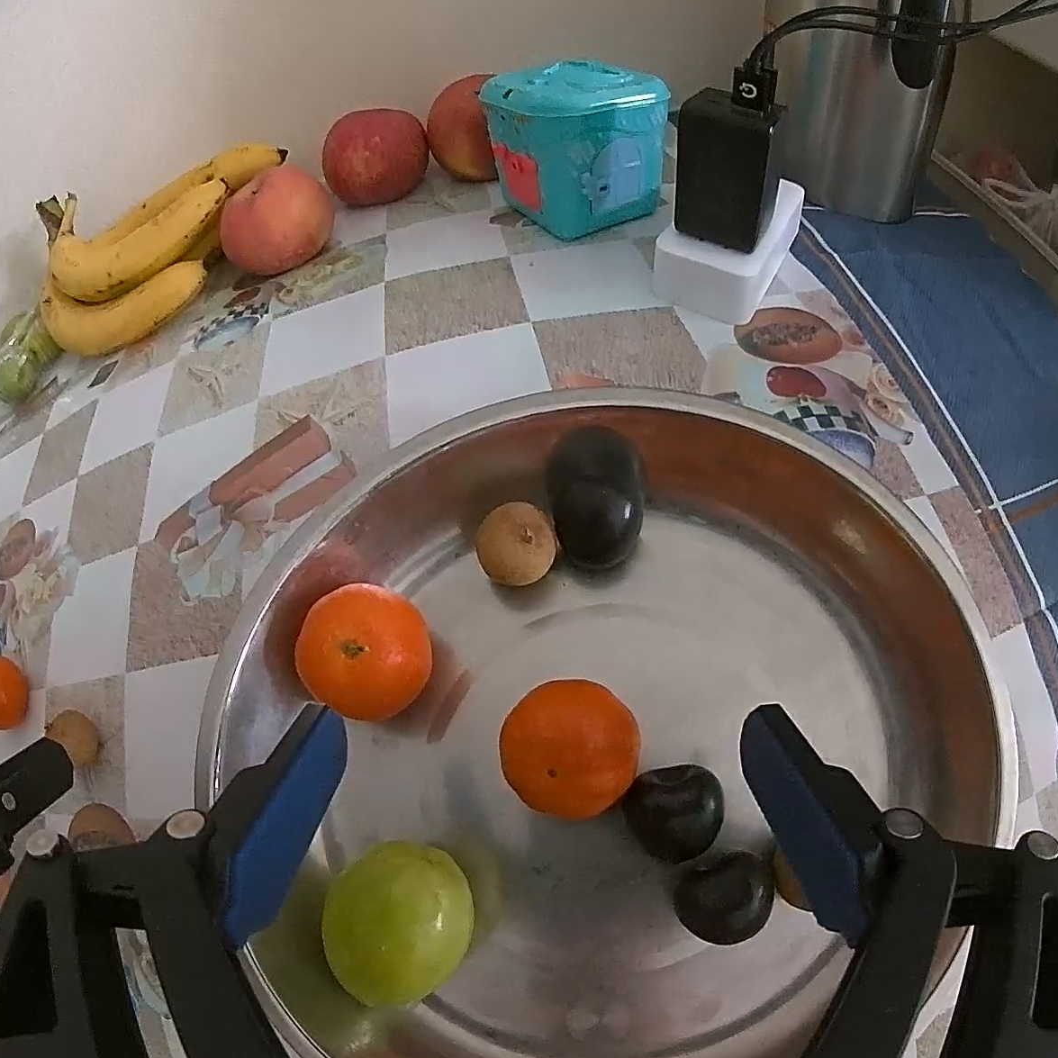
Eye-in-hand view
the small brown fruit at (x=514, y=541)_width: 2.4 cm
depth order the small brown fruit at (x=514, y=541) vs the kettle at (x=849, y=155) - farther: the kettle
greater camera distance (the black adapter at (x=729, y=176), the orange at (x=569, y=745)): the black adapter
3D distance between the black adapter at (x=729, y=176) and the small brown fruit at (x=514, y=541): 16.6 cm
